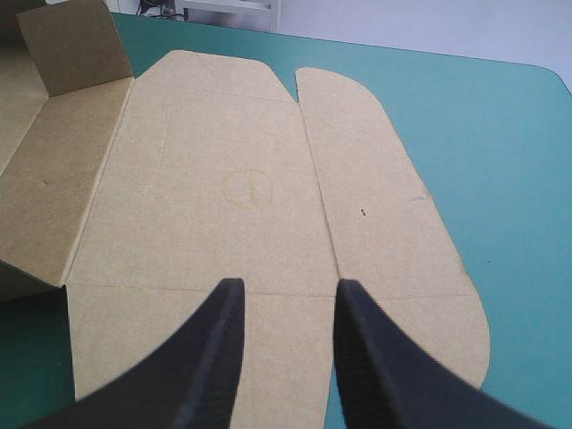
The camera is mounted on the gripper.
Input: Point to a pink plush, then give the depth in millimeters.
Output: I can't answer that: there isn't a pink plush in the photo.
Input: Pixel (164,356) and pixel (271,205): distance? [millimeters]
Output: Roughly 299 mm
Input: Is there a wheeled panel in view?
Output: No
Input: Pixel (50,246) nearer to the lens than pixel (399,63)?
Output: Yes
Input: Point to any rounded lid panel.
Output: (180,161)
